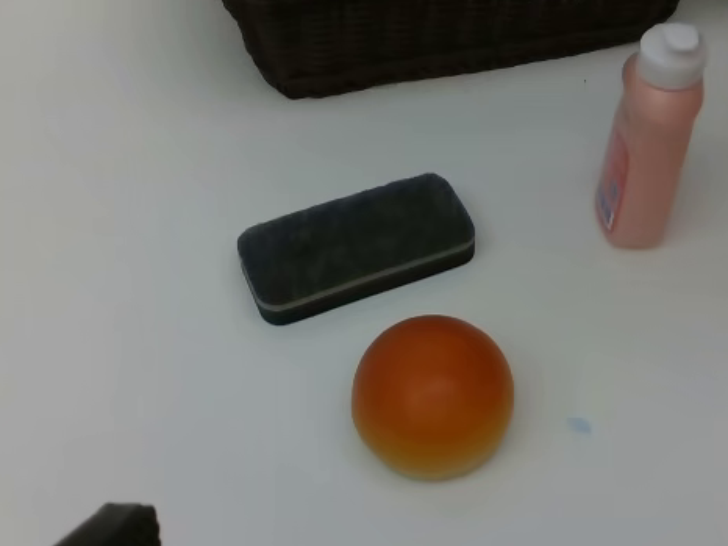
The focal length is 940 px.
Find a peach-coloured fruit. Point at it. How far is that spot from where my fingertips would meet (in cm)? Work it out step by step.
Where the fingertips would meet: at (447, 528), depth ≈ 12.4 cm
Peach-coloured fruit: at (433, 395), depth ≈ 37.7 cm
Forward = object depth - fingertip depth = 37.7 - 12.4 = 25.3 cm
Right of the fingertips ≈ 0.1 cm
Down from the fingertips ≈ 0.9 cm
Distance = √(forward² + right² + down²) = √(25.3² + 0.1² + 0.9²) = 25.3 cm
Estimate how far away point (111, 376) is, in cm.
42.9
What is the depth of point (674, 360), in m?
0.44
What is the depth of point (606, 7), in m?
0.53
